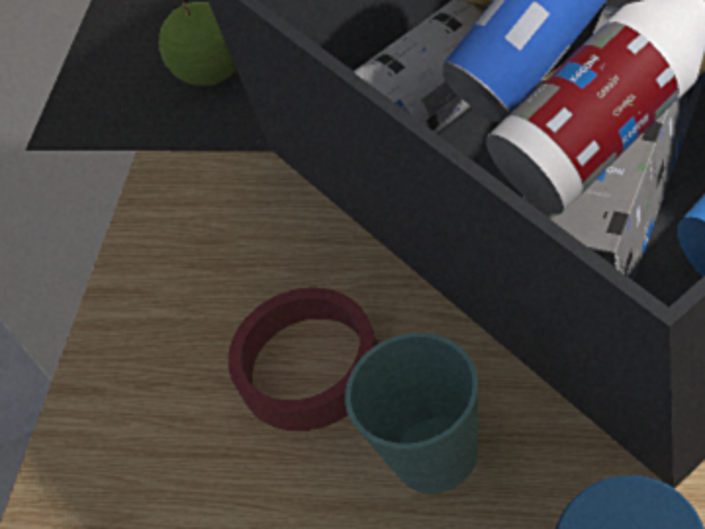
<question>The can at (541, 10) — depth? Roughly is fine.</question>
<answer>72 centimetres</answer>
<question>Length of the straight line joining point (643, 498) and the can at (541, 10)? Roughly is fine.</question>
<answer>30 centimetres</answer>
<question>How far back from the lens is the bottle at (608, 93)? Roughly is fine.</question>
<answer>64 centimetres</answer>
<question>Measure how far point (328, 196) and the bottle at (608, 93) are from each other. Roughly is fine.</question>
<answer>28 centimetres</answer>
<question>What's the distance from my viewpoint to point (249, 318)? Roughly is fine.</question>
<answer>79 centimetres</answer>
